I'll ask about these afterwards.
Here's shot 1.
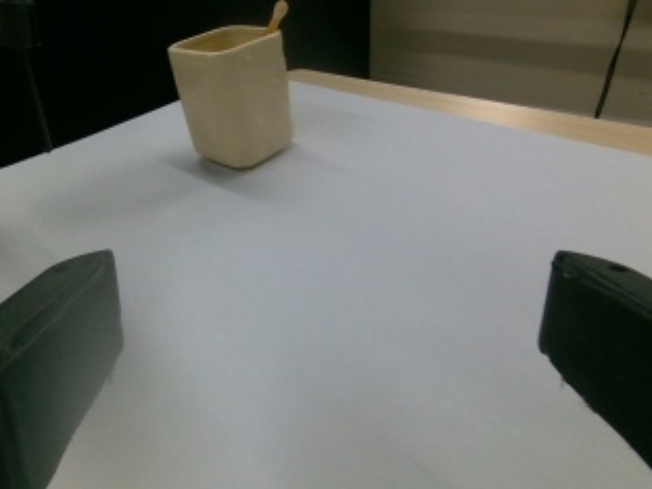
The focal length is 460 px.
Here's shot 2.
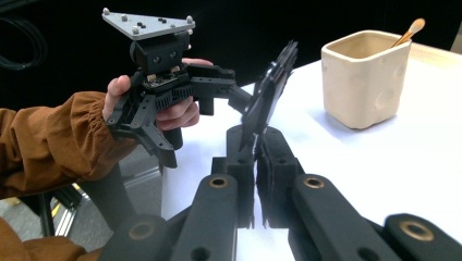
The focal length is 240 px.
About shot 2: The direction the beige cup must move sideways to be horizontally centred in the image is left.
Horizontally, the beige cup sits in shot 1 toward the left.
